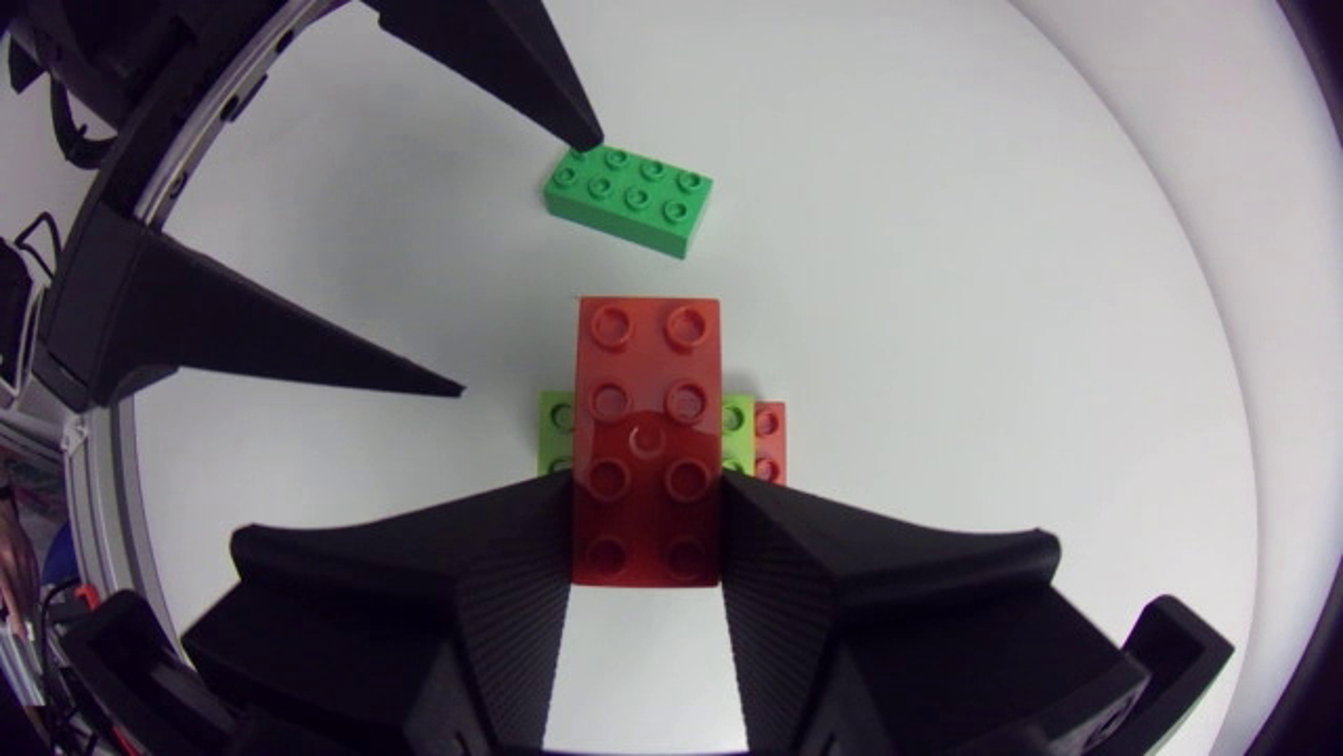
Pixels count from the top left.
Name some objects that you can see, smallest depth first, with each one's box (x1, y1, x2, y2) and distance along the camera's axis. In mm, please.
lime green toy brick: [537, 391, 573, 475]; 132 mm
green toy brick: [537, 391, 755, 475]; 132 mm
lime green toy brick: [543, 145, 713, 258]; 181 mm

